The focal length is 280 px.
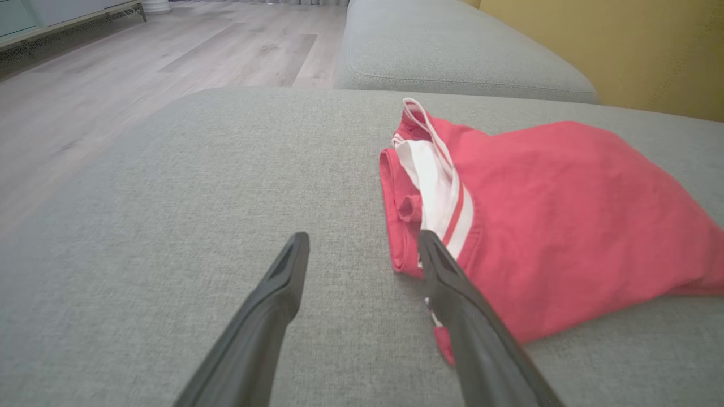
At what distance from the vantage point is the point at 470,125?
28.8 centimetres

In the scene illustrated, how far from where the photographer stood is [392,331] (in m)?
0.143

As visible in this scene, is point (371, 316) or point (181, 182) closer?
point (371, 316)

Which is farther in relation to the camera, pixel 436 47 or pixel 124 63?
pixel 124 63

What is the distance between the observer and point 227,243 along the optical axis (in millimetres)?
176

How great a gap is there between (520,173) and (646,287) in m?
0.090

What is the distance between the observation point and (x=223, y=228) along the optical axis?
18.4 cm

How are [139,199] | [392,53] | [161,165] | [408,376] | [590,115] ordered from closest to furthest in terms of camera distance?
[408,376], [139,199], [161,165], [590,115], [392,53]

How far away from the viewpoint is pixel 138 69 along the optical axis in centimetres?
142.5

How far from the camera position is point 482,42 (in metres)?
0.619

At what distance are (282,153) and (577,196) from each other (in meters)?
0.222

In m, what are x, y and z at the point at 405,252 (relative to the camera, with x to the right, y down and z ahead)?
(0.025, 0.021, 0.157)

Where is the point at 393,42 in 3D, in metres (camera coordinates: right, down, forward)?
(0.070, -0.386, 0.608)

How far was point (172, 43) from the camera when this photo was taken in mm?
1779

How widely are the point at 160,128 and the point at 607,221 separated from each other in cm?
39.8

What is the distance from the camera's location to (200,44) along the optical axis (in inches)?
69.98

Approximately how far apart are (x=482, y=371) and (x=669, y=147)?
0.385m

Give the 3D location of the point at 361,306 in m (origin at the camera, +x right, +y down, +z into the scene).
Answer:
(0.000, 0.049, 0.150)

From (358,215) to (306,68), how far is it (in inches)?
62.62

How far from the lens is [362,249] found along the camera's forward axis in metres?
0.174

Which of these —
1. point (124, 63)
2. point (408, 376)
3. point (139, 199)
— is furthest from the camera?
point (124, 63)

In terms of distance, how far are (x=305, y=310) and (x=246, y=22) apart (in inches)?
114.46

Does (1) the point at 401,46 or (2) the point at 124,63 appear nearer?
(1) the point at 401,46
